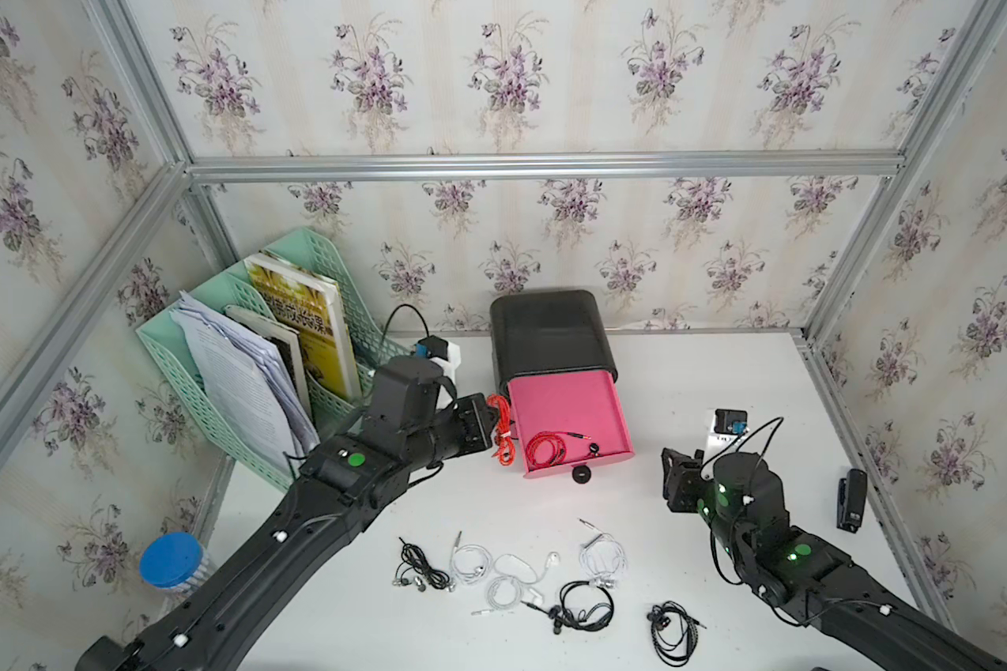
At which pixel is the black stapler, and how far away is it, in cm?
(851, 489), 95.4 cm
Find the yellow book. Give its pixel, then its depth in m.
(311, 303), 0.935 m
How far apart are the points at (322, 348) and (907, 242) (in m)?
1.03
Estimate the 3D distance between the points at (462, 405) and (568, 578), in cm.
38.6
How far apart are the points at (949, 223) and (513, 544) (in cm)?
85.4
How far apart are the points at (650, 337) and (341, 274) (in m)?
0.64
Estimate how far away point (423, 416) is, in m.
0.59
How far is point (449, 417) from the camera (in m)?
0.67
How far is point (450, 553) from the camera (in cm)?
91.3
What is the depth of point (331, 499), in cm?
50.6
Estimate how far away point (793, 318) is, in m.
1.26
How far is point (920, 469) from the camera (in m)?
0.97
